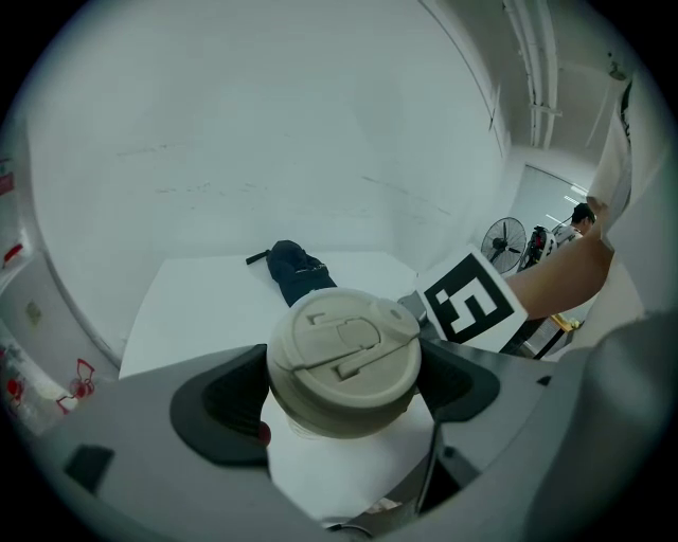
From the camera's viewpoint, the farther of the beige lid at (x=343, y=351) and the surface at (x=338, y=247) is the surface at (x=338, y=247).
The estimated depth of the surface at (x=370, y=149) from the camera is 20 inches.
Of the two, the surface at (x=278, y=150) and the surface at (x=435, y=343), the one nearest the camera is the surface at (x=435, y=343).
